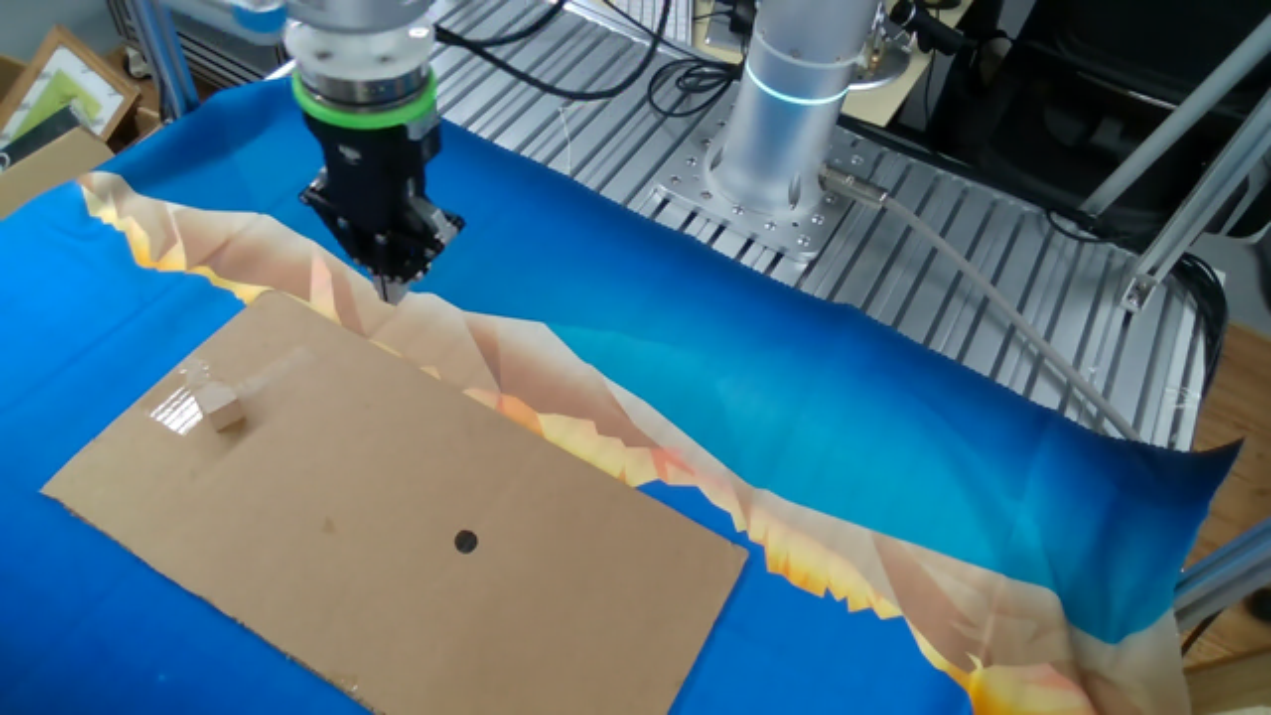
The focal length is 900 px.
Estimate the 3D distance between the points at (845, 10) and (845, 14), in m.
0.005
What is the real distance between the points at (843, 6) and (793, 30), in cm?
5.7
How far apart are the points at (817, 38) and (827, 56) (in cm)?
2.5
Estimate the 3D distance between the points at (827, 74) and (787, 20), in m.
0.076
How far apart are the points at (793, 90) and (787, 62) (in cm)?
3.4
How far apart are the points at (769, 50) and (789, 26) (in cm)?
4.1
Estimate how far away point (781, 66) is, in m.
0.993
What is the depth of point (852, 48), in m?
0.975
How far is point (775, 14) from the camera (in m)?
0.965
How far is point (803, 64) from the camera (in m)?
0.980
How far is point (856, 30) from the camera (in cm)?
95.5
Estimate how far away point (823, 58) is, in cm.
97.2
